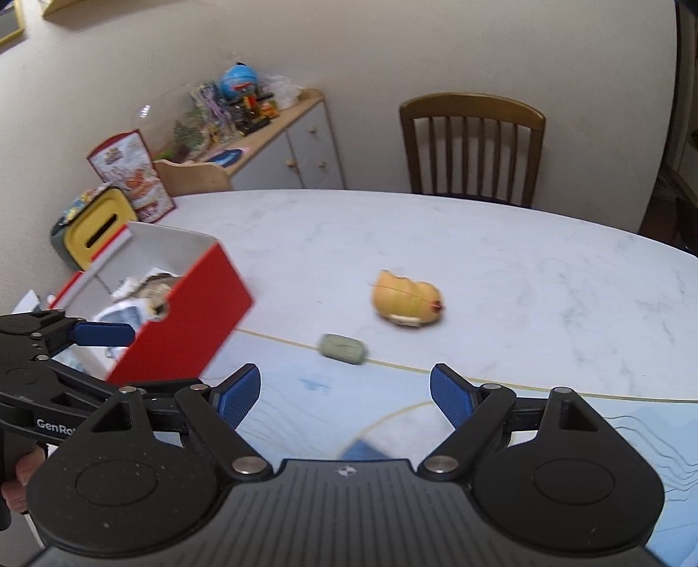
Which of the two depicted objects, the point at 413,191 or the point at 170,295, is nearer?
the point at 170,295

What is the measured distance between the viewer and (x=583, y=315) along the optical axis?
0.288m

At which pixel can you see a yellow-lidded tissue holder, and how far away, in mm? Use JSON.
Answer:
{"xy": [94, 227], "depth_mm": 496}

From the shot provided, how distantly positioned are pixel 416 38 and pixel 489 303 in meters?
0.859

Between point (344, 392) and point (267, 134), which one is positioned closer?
point (344, 392)

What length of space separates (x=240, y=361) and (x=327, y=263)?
166mm

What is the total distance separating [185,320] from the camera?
0.306 metres

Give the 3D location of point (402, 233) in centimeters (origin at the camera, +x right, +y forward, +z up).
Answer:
(7.9, 43.1, 7.6)

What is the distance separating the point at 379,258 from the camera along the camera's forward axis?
40.7 centimetres

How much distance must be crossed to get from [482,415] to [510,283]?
0.314 meters

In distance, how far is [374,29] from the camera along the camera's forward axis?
0.743 metres

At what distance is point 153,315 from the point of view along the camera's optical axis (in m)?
0.339

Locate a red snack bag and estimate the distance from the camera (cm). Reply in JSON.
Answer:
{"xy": [131, 175], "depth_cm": 54.6}

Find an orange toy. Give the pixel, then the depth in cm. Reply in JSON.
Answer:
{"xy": [408, 299], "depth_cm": 30.7}

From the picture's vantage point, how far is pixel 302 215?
0.509 m

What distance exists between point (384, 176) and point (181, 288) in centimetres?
99.9

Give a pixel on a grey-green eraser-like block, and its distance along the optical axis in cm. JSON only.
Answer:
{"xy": [343, 348], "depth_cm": 31.4}

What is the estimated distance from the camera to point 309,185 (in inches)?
38.41

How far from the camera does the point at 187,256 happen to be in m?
0.407

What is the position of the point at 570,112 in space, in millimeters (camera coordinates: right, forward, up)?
(689, 699, 538)

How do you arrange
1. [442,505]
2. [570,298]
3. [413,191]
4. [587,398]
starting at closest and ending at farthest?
[442,505]
[587,398]
[570,298]
[413,191]
